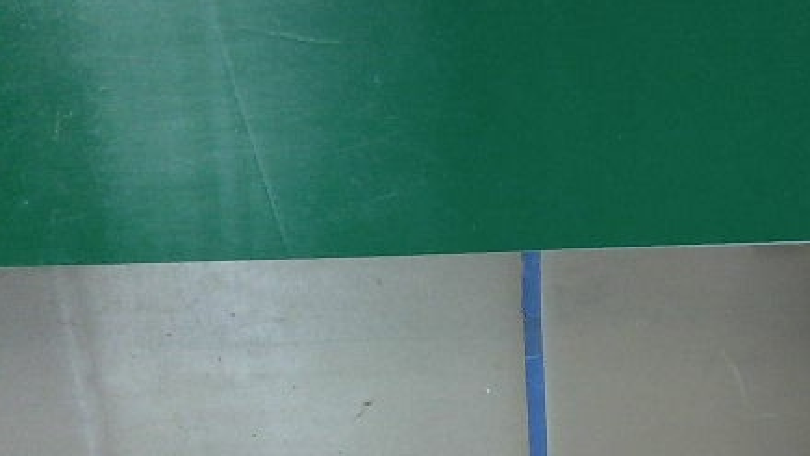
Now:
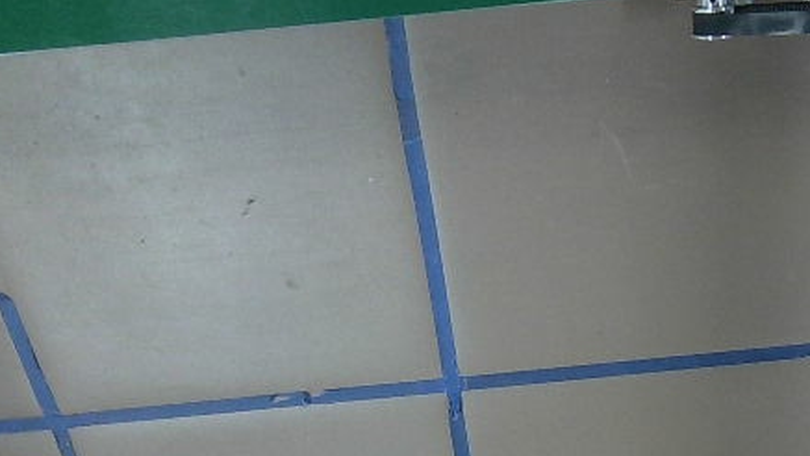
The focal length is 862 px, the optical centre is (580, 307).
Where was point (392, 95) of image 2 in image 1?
[519, 312]
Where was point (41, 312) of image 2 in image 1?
out of view
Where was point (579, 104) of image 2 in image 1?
[700, 332]
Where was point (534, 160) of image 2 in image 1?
[651, 382]
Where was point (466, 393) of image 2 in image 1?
out of view
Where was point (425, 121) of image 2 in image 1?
[548, 338]
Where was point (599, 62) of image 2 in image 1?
[724, 293]
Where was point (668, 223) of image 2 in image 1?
[779, 452]
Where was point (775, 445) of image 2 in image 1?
out of view
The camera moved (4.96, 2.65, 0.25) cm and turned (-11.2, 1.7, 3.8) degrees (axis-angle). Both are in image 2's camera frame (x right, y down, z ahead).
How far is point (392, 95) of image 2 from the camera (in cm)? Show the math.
Match in image 1: (519, 312)
Lens distortion: small
Corrected for the turn = (519, 312) rotated by (11.2, -1.7, -3.8) degrees = (487, 146)
Disparity in x = 487 - 392 = 95 px
Pixels from centre = 487 - 580 = -93 px
Depth = (focal length * move right - pixels from centre * move ahead) / disparity = (862 * 4.96 - (-93) * 0.25) / 95 = (4275.52 - (-23.25)) / 95 = 4298.77 / 95 = 45.3 cm
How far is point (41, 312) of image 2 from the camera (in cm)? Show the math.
Match in image 1: out of view, so can't triangulate
Estimated depth: about 49.6 cm
